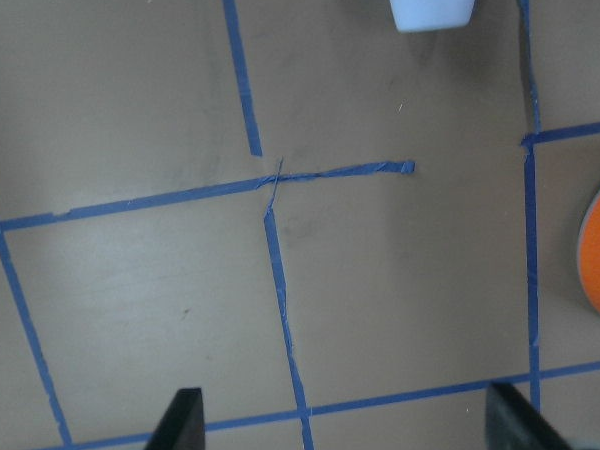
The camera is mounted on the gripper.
Query: Of the surface at (27,159) and the surface at (23,417), which is a longer way from the camera? Return JSON.
Result: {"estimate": "surface at (23,417)"}
Query: I want to know how far the surface at (346,252) is from the camera. Give it in m. Return JSON.
Result: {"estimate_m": 0.428}
Query: How far would I have to move to get from the surface at (136,126) to the surface at (346,252) in a straight line (m)? Return JSON.
Result: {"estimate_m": 0.215}
Query: Tell me the distance from the viewpoint to the surface at (218,285). Give it in m. Return JSON.
Result: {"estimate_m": 0.435}
Query: Looking at this photo, what's the depth of the surface at (400,419) (m)? Return JSON.
Result: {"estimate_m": 0.473}
Query: Tell me the distance between the camera and the surface at (136,126). Give it in m. Return JSON.
Result: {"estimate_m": 0.399}
